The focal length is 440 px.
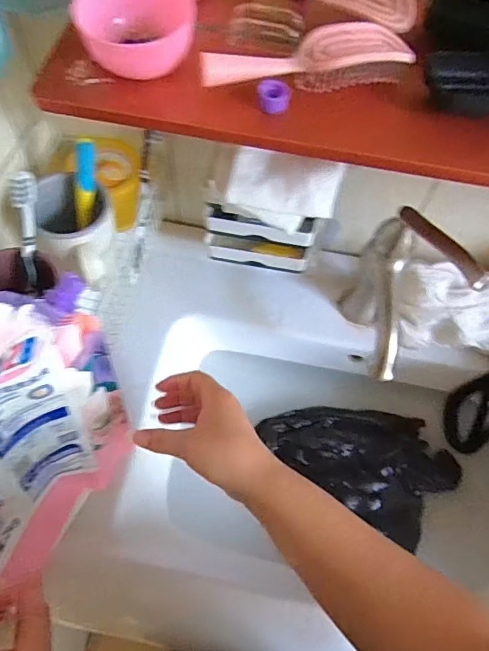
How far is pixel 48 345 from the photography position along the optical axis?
1.036ft

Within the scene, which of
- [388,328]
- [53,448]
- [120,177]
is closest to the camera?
[53,448]

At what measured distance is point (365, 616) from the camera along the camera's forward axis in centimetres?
29.4

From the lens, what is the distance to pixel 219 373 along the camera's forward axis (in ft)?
2.53

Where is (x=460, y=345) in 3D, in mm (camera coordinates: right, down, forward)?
(265, 24, 547)

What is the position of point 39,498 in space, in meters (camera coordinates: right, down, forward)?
(-0.196, 0.166, 0.424)

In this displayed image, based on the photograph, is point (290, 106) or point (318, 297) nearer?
point (290, 106)

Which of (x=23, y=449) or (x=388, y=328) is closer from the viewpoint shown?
(x=23, y=449)

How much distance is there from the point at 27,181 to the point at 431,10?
1.228 feet

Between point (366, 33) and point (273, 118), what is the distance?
3.71 inches

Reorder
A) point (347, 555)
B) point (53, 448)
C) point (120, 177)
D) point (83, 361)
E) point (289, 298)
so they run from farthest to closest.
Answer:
1. point (289, 298)
2. point (120, 177)
3. point (53, 448)
4. point (83, 361)
5. point (347, 555)

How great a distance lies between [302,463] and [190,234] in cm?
32.8

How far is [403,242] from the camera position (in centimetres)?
46.0

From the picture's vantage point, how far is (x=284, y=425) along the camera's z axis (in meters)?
0.58

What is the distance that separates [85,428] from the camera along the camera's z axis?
41.1cm

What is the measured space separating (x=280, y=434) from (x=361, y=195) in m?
0.31

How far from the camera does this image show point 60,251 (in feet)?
1.40

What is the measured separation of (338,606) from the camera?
310 mm

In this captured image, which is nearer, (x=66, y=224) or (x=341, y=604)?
(x=341, y=604)

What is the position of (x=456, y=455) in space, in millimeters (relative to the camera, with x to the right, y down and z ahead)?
(285, 175, 596)

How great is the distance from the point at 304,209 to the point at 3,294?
27.1 cm

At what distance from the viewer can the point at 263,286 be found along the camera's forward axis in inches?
23.52

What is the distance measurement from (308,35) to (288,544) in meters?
0.39
